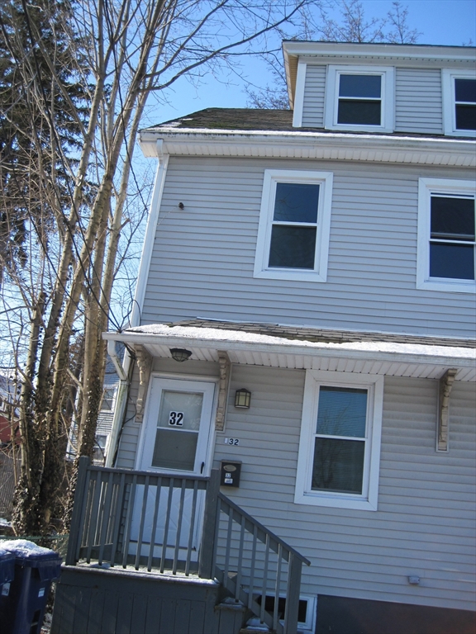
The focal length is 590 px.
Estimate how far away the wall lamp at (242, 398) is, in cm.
680.5
